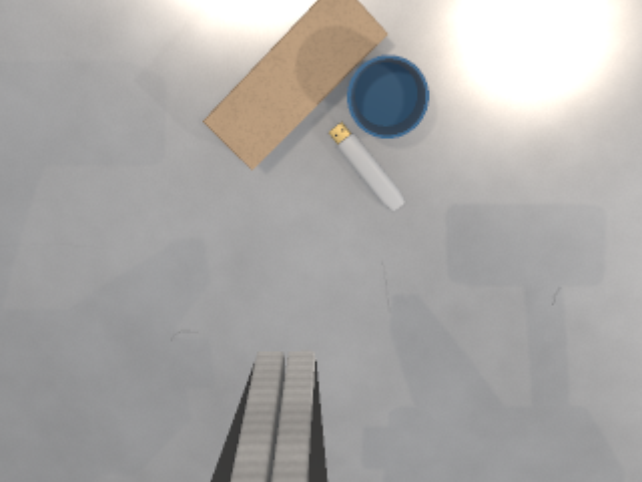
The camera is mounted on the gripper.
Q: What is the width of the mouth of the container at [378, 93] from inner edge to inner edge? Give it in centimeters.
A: 3
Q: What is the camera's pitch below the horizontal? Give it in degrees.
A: 72
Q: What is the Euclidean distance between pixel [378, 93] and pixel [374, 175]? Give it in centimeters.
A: 4
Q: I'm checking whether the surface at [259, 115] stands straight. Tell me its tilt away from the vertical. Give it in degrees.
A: 90
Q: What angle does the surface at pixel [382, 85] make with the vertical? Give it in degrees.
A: 90
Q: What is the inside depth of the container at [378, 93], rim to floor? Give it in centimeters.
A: 2
